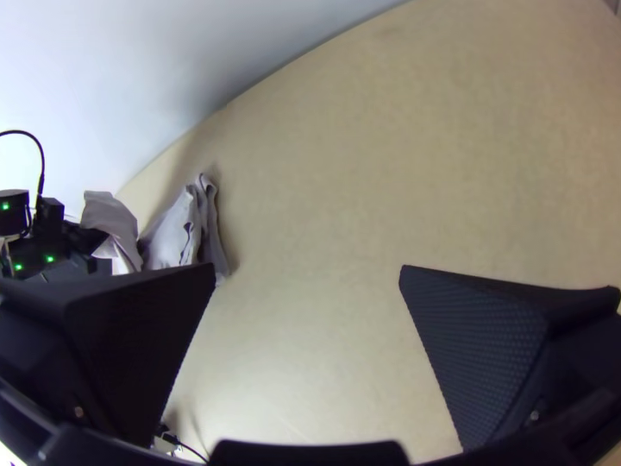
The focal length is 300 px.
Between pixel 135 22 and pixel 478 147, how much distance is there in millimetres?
462

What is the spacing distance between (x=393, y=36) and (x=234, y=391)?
1.810ft

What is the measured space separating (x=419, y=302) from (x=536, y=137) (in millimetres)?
236

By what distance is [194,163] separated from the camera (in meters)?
0.52

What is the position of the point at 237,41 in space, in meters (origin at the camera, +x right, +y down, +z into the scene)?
(-0.112, -0.288, 0.374)

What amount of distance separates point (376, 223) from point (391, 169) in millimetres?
58

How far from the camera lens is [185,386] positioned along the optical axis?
488 millimetres

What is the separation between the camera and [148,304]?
0.218ft

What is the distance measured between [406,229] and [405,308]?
0.260 ft

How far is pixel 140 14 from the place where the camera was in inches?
10.67

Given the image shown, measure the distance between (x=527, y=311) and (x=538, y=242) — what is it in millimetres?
228

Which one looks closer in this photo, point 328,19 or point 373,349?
point 373,349

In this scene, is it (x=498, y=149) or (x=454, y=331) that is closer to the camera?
(x=454, y=331)

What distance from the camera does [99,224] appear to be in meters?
0.40

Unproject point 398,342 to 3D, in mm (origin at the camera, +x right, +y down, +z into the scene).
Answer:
(88, 112, 277)

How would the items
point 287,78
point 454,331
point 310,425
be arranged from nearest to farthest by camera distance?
point 454,331, point 310,425, point 287,78

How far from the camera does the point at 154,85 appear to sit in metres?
0.42

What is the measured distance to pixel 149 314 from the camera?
6.6 centimetres

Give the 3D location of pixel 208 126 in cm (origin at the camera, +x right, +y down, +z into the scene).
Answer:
(-19.1, -19.5, 50.3)

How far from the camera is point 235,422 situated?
0.40m

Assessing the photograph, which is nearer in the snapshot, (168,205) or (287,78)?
(287,78)

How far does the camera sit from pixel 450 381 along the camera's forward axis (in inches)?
2.92

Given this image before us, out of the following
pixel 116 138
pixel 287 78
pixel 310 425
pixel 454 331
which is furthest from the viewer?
pixel 116 138
